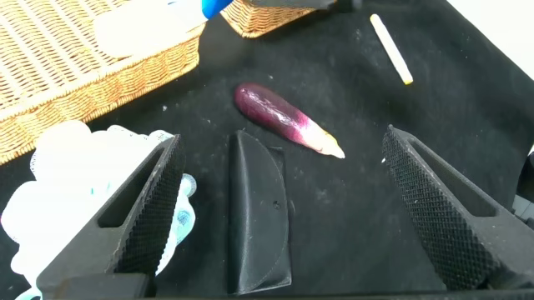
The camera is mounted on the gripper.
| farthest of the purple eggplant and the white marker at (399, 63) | The white marker. |
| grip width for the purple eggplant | 3.9 centimetres. |
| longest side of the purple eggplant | 16.5 centimetres. |
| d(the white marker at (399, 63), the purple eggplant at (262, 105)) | 30.5 centimetres. |
